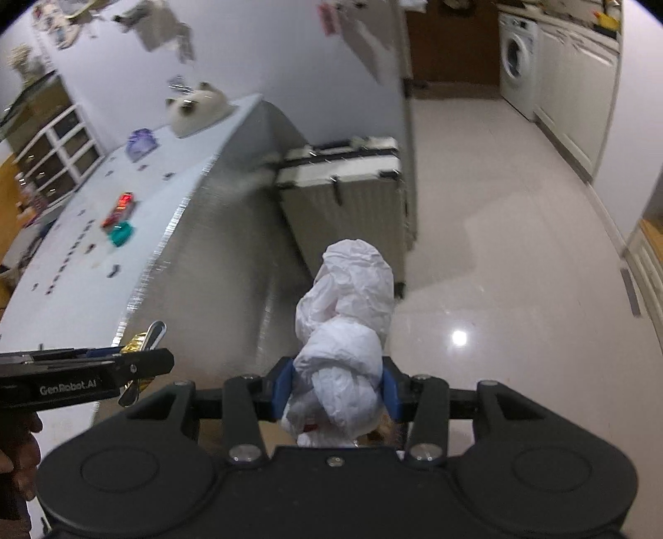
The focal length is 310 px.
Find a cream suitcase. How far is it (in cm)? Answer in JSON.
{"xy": [344, 190], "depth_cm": 78.5}
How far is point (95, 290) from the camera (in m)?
0.386
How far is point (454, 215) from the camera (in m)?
1.337
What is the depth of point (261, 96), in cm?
74.9
